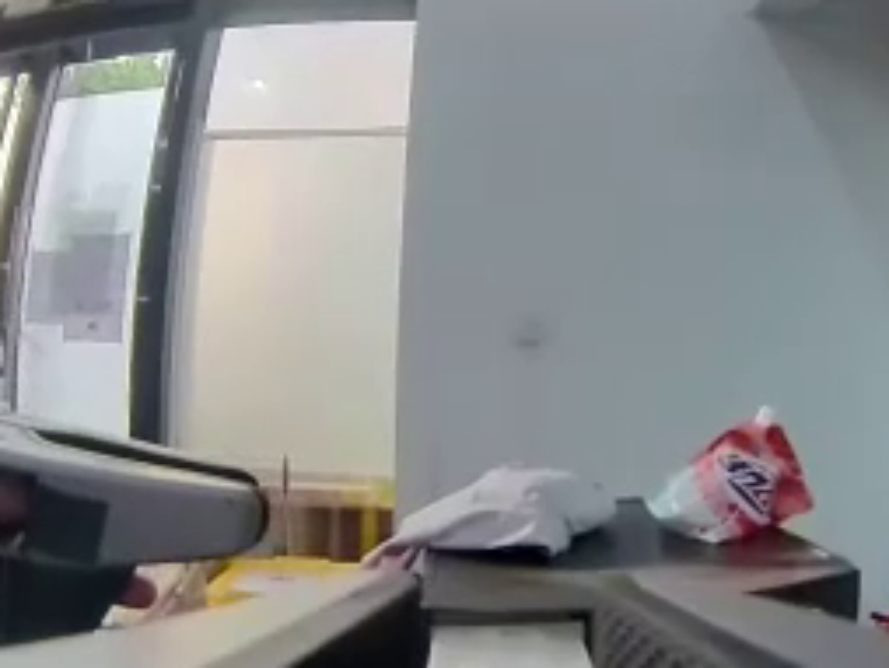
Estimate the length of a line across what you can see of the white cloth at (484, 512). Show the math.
Physical span ~ 34.0 cm
Opposite edges: (409, 515), (615, 507)
Span in pixels = sqrt((615 - 409)**2 + (515 - 507)**2) = 206 px
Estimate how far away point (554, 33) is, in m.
1.596
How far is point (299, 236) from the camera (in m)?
1.806
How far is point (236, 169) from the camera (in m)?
1.825
